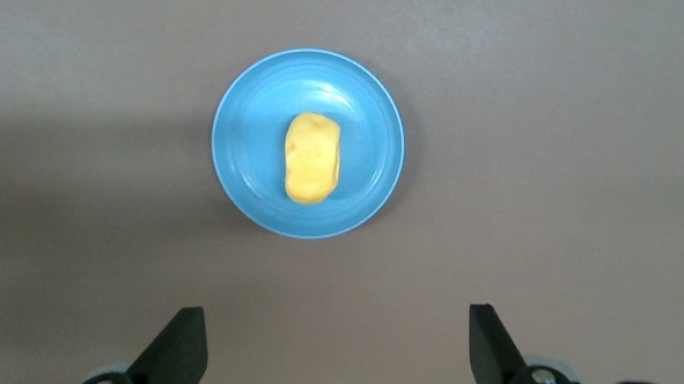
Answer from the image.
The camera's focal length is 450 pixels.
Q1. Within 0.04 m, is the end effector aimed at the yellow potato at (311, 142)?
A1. nope

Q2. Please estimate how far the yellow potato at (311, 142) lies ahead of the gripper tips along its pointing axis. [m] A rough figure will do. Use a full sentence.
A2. The gripper's remaining advance to be level with the yellow potato at (311, 142) is 0.27 m.

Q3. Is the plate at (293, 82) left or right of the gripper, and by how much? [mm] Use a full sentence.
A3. Lining my fingers up with the plate at (293, 82) takes a sideways move of 62 mm to the left.

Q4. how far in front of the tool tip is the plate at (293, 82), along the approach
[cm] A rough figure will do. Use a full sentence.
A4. Depth-wise, along the approach, the plate at (293, 82) lies in front of the fingers by 31 cm.

